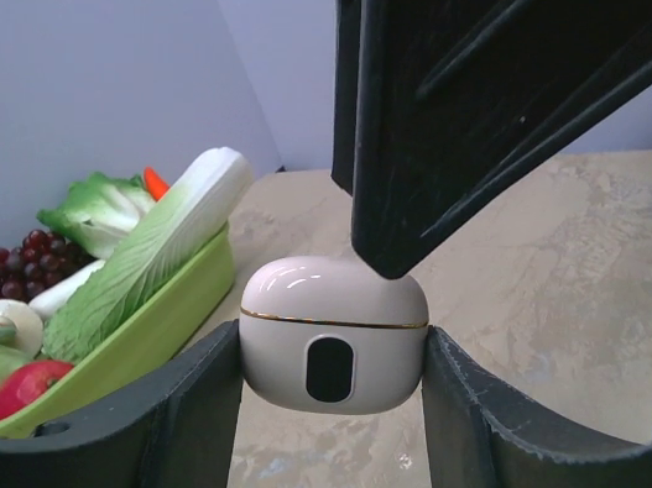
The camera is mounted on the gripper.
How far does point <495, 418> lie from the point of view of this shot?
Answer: about 79 millimeters
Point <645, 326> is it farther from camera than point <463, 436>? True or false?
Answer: true
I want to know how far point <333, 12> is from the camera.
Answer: about 766 millimeters
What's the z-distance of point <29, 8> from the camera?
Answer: about 654 millimeters
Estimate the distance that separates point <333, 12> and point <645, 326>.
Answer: about 638 millimeters
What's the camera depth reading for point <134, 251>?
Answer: about 510 millimeters
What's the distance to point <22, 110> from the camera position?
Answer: about 649 millimeters
